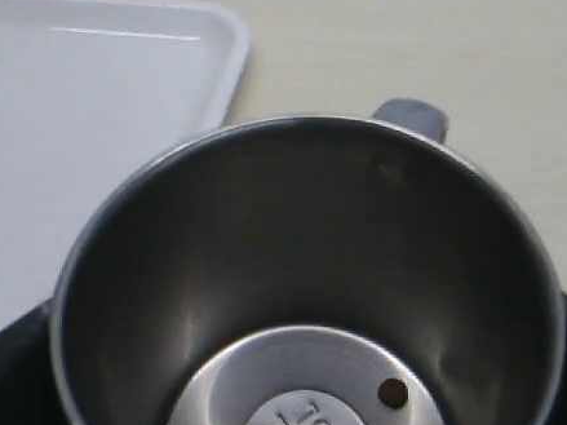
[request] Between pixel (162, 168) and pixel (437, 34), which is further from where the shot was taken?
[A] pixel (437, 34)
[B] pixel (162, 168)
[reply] A
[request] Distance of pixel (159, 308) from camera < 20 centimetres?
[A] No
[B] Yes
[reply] B
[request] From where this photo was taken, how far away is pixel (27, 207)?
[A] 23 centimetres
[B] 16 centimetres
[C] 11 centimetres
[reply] A
